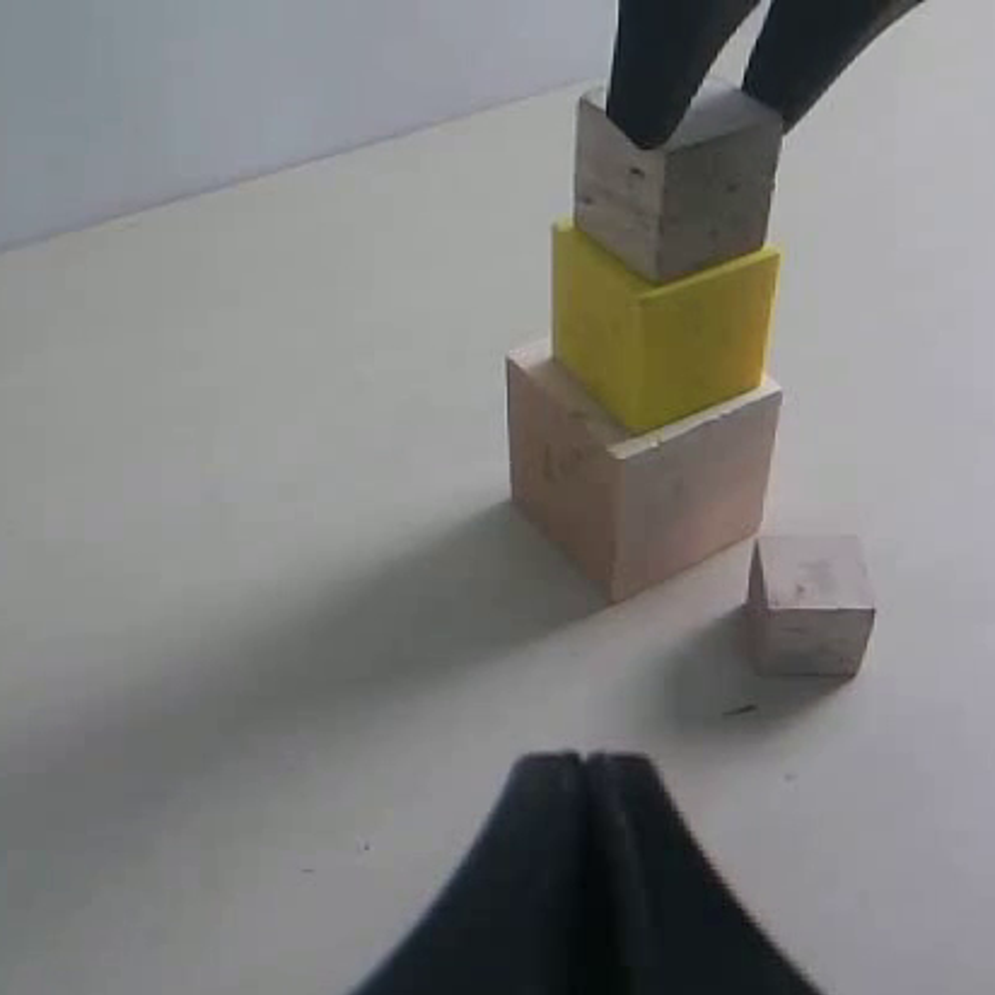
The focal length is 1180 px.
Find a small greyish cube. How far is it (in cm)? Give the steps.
Pixel: (679, 206)
Edge pixels: (575, 181), (774, 181)
Size in the image = 774 - 575 = 199 px
True size: about 6.7 cm
Depth = focal length * true size / size in the image = 1180 * 6.7 / 199 = 39.7 cm
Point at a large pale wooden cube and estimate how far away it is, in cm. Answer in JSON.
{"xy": [638, 508], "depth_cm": 45.6}
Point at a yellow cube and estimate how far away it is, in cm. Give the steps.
Pixel: (665, 351)
Edge pixels: (553, 323), (767, 346)
Size in the image = sqrt((767 - 553)^2 + (346 - 323)^2) = 215 px
True size: about 8.1 cm
Depth = focal length * true size / size in the image = 1180 * 8.1 / 215 = 44.5 cm
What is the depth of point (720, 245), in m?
0.408
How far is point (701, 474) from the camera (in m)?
0.468
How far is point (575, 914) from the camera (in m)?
0.094
